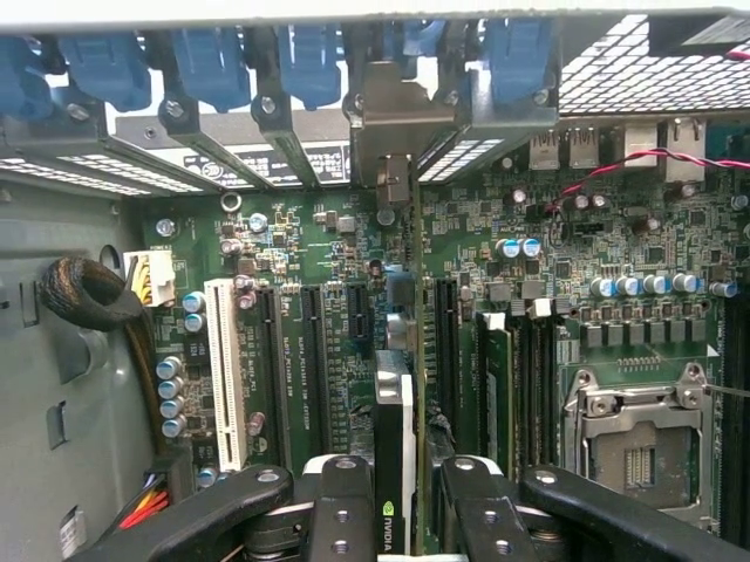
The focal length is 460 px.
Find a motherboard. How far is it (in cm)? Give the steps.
Location: (564, 344)
Edges: (157, 347), (723, 343)
Apparent span = √((723 - 157)² + (347 - 343)²) = 566 px
Actual span ≈ 27.4 cm
Distance from the camera = focal length · actual span / apparent span = 460 · 27.4 / 566 = 22.3 cm
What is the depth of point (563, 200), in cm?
20.7
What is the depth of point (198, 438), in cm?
21.6
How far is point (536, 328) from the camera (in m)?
0.216
